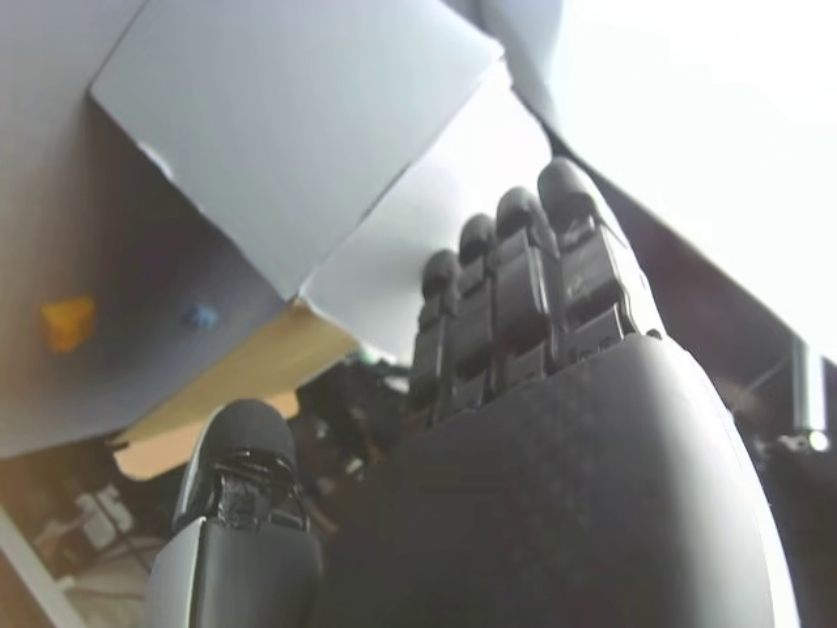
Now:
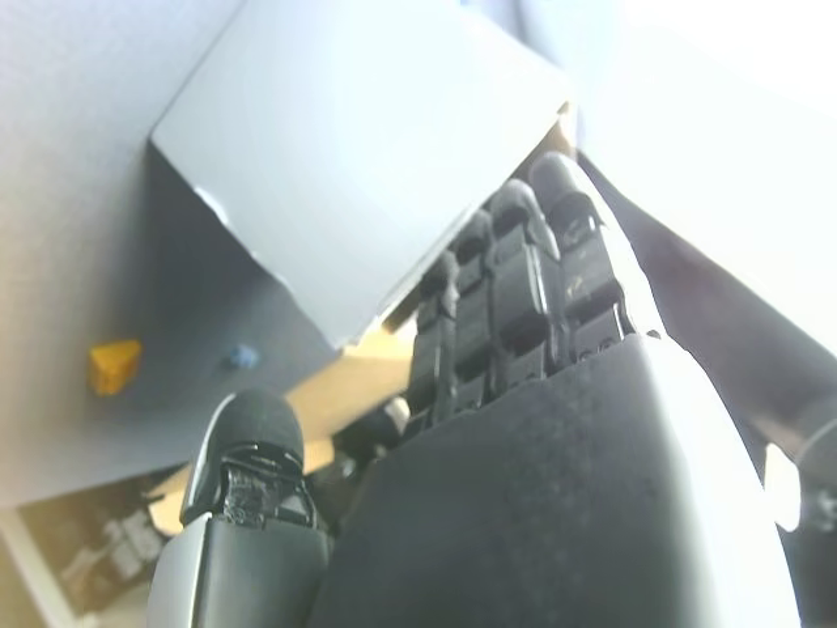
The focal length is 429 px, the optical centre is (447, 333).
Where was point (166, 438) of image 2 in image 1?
[128, 397]
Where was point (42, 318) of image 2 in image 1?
out of view
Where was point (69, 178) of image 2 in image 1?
[8, 133]
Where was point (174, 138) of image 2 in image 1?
[114, 91]
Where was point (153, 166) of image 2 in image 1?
[93, 120]
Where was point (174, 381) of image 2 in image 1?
[131, 339]
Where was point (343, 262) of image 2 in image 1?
[286, 216]
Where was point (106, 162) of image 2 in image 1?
[45, 117]
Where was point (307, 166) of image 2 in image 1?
[248, 122]
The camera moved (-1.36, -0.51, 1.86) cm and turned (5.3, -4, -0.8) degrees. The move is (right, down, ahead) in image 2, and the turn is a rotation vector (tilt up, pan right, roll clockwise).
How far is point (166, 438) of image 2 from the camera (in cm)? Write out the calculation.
In image 1: (128, 397)
Lens distortion: small
Corrected for the turn = (128, 397) rotated by (-5.3, 4, 0.8) degrees = (166, 430)
Shift in y = 430 - 438 = -8 px, too small to triangulate
Depth by eye ≈ 46.1 cm
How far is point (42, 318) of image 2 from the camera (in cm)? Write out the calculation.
In image 1: out of view, so can't triangulate
Depth by eye ≈ 26.1 cm
